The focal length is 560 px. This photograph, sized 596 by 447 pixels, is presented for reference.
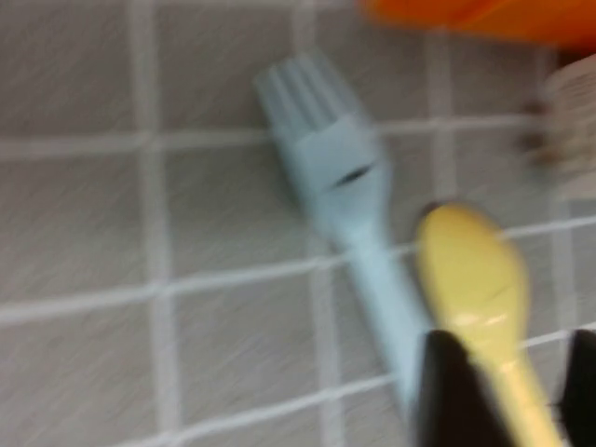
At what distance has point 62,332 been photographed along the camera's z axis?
0.511ft

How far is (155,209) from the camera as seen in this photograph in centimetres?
16.6

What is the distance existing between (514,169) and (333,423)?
0.116 metres

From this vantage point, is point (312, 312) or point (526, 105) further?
point (526, 105)

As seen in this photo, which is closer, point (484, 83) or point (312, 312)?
point (312, 312)

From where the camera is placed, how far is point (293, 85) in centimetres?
18.4

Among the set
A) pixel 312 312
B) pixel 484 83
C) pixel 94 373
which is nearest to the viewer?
pixel 94 373

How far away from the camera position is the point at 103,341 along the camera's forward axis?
0.523 ft

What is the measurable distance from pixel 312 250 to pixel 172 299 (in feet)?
0.155

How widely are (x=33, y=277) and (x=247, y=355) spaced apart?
0.065 metres

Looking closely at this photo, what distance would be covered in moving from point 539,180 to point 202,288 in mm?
139

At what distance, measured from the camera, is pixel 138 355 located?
0.163 metres

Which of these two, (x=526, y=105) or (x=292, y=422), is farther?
(x=526, y=105)

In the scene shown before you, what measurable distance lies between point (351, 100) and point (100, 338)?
110mm

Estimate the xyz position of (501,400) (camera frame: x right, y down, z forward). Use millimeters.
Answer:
(77, 63, 212)

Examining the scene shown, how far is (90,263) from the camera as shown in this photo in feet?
0.523

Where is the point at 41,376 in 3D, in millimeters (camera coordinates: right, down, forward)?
(-69, 39, 153)

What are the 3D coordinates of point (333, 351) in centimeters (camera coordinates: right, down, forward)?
(1.3, 3.9, 18.5)

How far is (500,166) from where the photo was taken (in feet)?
0.701

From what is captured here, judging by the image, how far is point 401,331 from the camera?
7.42 inches

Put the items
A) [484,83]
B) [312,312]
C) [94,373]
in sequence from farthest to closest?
[484,83]
[312,312]
[94,373]

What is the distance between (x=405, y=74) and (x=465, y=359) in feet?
0.425

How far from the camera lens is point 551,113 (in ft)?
0.698
